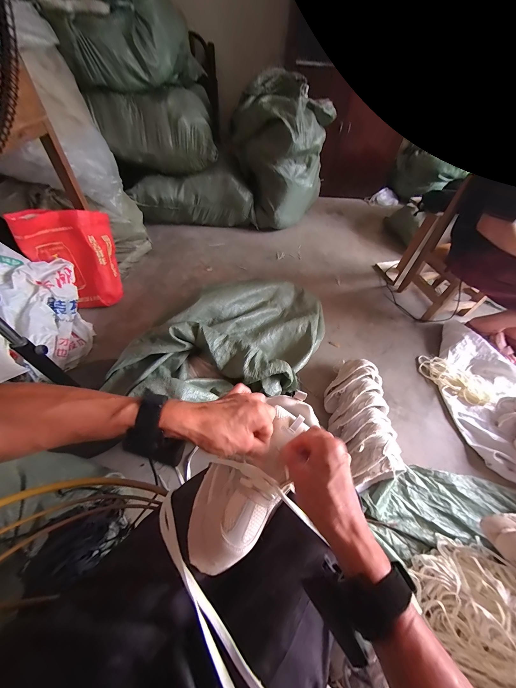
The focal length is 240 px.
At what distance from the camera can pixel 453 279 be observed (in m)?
1.063

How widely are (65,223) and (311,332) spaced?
3.415ft

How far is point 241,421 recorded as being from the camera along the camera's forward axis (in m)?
0.276

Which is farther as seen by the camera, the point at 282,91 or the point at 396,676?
the point at 282,91

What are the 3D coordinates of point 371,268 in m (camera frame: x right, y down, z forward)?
(0.719, -0.480, 1.499)

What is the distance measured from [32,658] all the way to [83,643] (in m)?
0.044

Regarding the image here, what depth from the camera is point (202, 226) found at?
63.06 inches

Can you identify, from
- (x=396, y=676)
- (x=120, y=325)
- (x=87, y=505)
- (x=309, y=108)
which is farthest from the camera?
(x=309, y=108)

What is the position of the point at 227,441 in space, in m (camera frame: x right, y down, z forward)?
(-0.034, 0.108, 0.263)

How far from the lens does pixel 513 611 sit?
1.725 feet

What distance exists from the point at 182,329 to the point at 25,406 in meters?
0.570

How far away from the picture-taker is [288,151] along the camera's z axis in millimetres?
1292

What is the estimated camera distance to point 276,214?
5.085 ft

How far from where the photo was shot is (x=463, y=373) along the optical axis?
3.310 ft

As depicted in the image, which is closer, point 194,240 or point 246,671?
point 246,671

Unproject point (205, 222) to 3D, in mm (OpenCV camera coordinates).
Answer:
(-356, -823, 1613)

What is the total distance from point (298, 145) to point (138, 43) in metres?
0.798

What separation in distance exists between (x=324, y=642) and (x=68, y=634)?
0.278 m

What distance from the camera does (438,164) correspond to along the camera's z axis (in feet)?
6.356

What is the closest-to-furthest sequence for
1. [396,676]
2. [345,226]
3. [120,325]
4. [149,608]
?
[396,676], [149,608], [120,325], [345,226]

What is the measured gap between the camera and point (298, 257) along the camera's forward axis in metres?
1.510

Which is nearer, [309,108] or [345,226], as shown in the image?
[309,108]

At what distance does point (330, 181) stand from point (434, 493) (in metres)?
2.214
